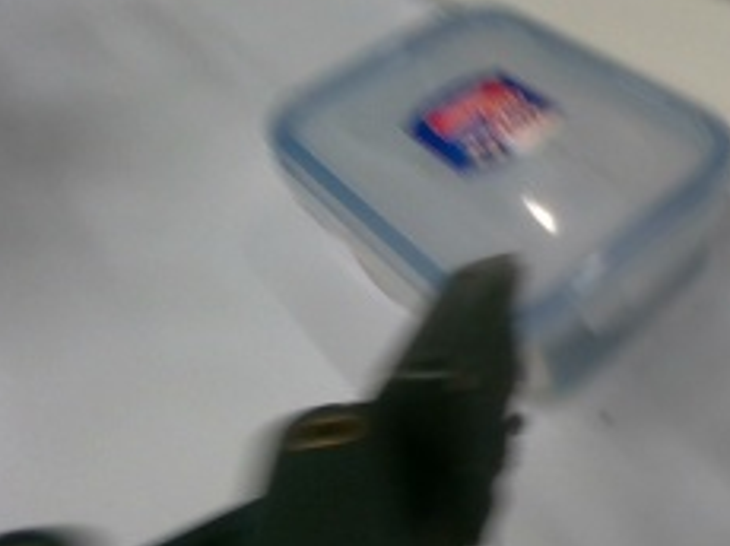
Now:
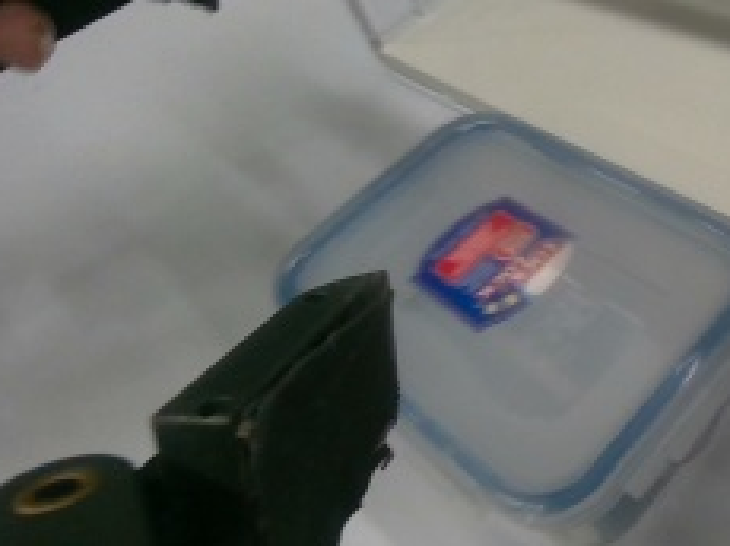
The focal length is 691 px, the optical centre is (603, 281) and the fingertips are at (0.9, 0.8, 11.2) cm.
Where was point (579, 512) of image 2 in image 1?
[541, 332]
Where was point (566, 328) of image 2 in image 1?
[542, 178]
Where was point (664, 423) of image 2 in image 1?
[627, 266]
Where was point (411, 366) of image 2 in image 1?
[392, 196]
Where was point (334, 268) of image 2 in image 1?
[332, 115]
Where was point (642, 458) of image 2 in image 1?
[603, 294]
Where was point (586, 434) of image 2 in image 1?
[552, 265]
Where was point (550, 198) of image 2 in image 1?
[542, 74]
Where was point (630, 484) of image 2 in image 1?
[590, 315]
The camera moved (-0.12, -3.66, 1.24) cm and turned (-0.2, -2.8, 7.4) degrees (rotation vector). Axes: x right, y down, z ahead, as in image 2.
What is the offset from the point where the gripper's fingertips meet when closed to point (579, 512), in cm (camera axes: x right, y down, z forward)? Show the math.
Same point in image 1: (541, 332)
Lens distortion: small
With the camera's turn undone = (541, 332) rotated by (0.2, 2.8, -7.4) degrees = (582, 335)
Disparity in y = 335 - 512 = -177 px
Pixels from centre = 335 - 281 = 54 px
Depth = (focal length * move down - pixels from centre * move ahead) / disparity = (691 * (-3.66) - 54 * 1.24) / (-177) = (-2529.06 - 66.96) / (-177) = -2596.02 / (-177) = 14.7 cm
Right of the camera = (x - centre x) * depth / focal length = (579 - 603) * 14.7 / 691 = -0.5 cm
Down from the camera = (y - centre y) * depth / focal length = (512 - 281) * 14.7 / 691 = 4.9 cm
From the fingertips = (right, down, depth) - fingertips = (-0.5, 4.9, 14.7) - (0.9, 0.8, 11.2) = (-1.4, 4.1, 3.5) cm
Would closing now pinch that exact spot? no
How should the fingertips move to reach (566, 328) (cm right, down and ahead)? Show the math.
Same point in image 1: (542, 178)
Lens distortion: small
With the camera's turn undone = (542, 178) rotated by (0.2, 2.8, -7.4) degrees = (563, 182)
Disparity in y = 182 - 328 = -146 px
Pixels from centre = 182 - 281 = -99 px
Depth = (focal length * move down - pixels from centre * move ahead) / disparity = (691 * (-3.66) - (-99) * 1.24) / (-146) = (-2529.06 - (-122.76)) / (-146) = -2406.3 / (-146) = 16.5 cm
Right of the camera = (x - centre x) * depth / focal length = (566 - 603) * 16.5 / 691 = -0.9 cm
Down from the camera = (y - centre y) * depth / focal length = (328 - 281) * 16.5 / 691 = 1.1 cm
From the fingertips = (right, down, depth) - fingertips = (-0.9, 1.1, 16.5) - (0.9, 0.8, 11.2) = (-1.8, 0.3, 5.3) cm
Would closing now pinch that exact spot? no
